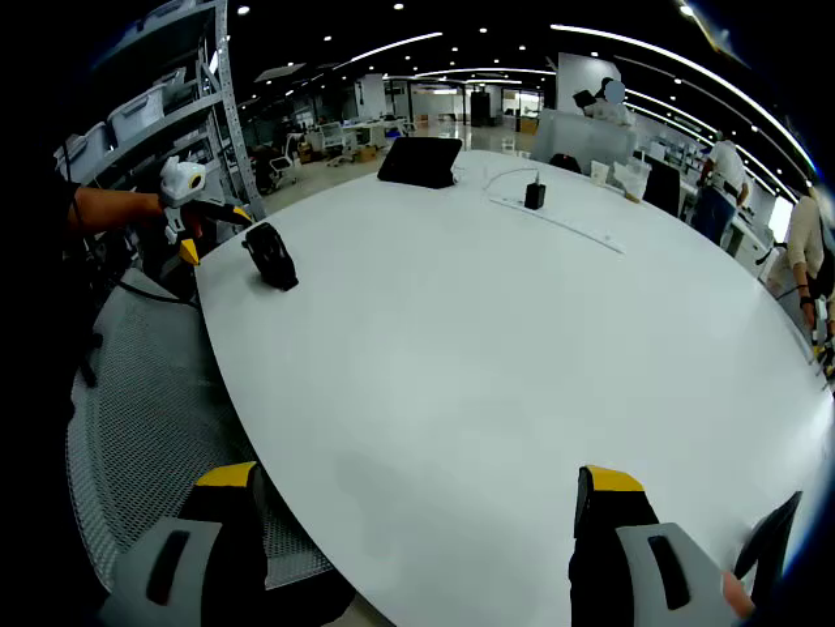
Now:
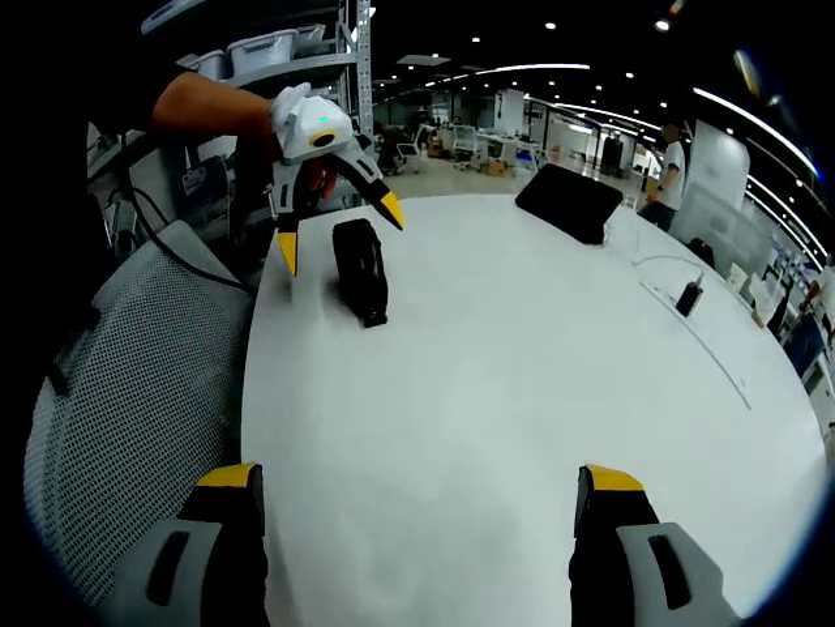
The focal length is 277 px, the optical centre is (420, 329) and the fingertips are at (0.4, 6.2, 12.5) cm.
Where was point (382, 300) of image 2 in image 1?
[291, 271]
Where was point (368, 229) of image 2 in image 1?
[269, 227]
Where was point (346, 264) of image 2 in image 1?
[260, 256]
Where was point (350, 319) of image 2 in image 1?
[272, 291]
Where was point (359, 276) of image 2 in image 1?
[270, 259]
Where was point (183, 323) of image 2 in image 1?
[158, 330]
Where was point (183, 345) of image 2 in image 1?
[163, 343]
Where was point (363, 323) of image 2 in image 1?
[282, 290]
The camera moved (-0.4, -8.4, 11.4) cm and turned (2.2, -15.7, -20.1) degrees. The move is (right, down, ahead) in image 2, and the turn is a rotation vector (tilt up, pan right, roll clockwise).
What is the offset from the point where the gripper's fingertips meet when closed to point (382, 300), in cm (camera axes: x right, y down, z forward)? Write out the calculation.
In image 1: (291, 271)
Lens distortion: too large to triangulate
Depth by eye ≈ 27.4 cm
Right of the camera = (x - centre x) × depth / focal length = (382 - 420) × 27.4 / 277 = -3.8 cm
Down from the camera = (y - centre y) × depth / focal length = (300 - 329) × 27.4 / 277 = -2.9 cm
From the fingertips = (right, down, depth) - fingertips = (-3.8, -2.9, 27.4) - (0.4, 6.2, 12.5) = (-4.2, -9.1, 14.9) cm
Would closing now pinch that exact spot? no
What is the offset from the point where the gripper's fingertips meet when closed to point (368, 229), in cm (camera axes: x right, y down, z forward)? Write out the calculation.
In image 1: (269, 227)
Lens distortion: too large to triangulate
Depth by eye ≈ 27.3 cm
Right of the camera ≈ -5.4 cm
Down from the camera ≈ -10.5 cm
From the fingertips = (right, down, depth) - fingertips = (-5.4, -10.5, 27.3) - (0.4, 6.2, 12.5) = (-5.8, -16.7, 14.8) cm
Would closing now pinch that exact spot? no
